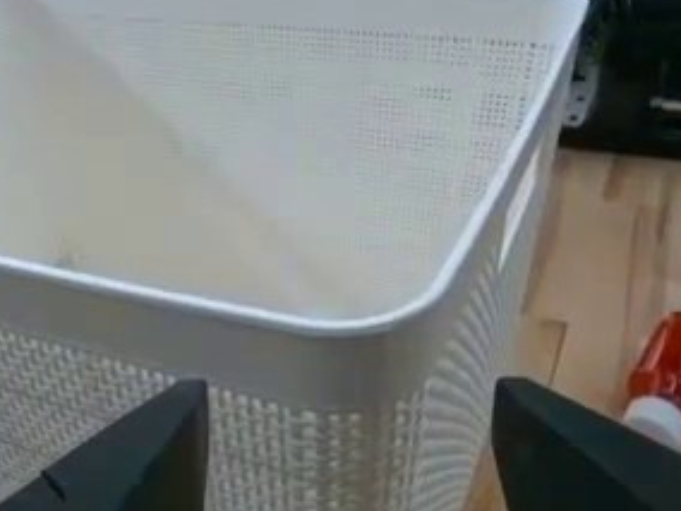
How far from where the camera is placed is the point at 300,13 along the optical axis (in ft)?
1.413

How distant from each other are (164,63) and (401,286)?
0.201m

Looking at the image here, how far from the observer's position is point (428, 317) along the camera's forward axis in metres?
0.163

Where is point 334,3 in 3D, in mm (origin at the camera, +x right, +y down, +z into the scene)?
(-4, -135, 421)

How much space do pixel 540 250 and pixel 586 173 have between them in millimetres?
148

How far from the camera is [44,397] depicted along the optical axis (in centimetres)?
20.7

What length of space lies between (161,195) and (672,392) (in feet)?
1.089

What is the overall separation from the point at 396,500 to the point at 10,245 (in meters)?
0.405

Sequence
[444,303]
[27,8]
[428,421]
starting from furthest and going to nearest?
[27,8], [428,421], [444,303]

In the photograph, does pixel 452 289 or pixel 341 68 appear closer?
pixel 452 289

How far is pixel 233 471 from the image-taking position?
0.197 m

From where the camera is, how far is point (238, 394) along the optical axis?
177 millimetres

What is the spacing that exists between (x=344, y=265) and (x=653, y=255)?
24.3 centimetres

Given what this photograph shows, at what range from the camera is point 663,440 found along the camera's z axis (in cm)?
39.5

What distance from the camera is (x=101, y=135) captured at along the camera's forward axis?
0.517 metres

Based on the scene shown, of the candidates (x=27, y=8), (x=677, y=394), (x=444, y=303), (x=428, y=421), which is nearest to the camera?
(x=444, y=303)

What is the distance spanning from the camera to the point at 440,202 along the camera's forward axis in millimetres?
446

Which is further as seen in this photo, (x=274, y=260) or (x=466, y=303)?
(x=274, y=260)

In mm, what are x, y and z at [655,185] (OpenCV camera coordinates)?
(267, -59, 681)

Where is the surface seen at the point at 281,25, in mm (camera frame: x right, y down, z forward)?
(-34, -129, 437)

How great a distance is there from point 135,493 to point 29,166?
49.6cm

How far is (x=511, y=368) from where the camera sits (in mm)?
471

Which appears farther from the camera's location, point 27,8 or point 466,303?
point 27,8
